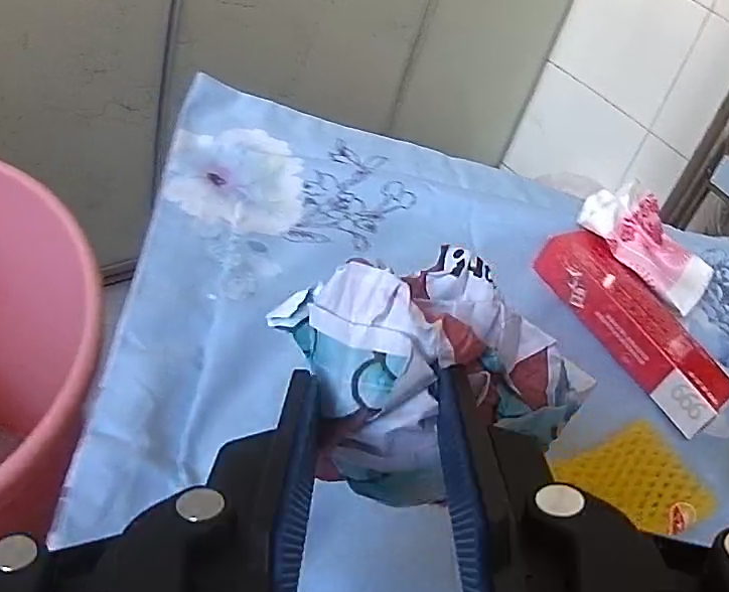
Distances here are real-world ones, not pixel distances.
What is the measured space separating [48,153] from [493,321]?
642 mm

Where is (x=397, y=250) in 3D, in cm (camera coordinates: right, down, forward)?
(1.8, -2.5, 33.5)

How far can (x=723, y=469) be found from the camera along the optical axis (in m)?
0.283

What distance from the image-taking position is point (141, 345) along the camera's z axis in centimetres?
23.6

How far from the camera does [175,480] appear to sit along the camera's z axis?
0.680 ft

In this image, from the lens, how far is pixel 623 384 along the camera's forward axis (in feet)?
1.020

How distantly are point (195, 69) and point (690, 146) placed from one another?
32.42 inches

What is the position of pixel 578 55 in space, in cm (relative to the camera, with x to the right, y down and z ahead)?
(40.9, -45.2, 107.2)

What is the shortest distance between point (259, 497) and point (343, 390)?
0.127 feet

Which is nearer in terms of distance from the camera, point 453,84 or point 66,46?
point 66,46

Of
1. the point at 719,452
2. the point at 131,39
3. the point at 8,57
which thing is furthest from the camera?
the point at 131,39

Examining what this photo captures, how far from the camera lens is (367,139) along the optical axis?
0.383 m

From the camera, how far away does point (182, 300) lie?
263 millimetres

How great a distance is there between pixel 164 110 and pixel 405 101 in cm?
41.6

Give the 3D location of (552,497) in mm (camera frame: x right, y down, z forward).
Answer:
(26, 28, 81)

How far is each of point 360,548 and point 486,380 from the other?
0.107m

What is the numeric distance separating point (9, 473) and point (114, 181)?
0.605m

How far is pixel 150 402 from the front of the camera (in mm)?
221

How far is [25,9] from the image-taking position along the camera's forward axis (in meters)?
0.491

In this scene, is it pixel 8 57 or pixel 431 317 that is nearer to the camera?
pixel 431 317

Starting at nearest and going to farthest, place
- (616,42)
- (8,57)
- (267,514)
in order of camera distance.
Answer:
(267,514)
(8,57)
(616,42)

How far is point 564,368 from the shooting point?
144 mm

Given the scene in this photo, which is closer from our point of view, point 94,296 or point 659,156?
point 94,296
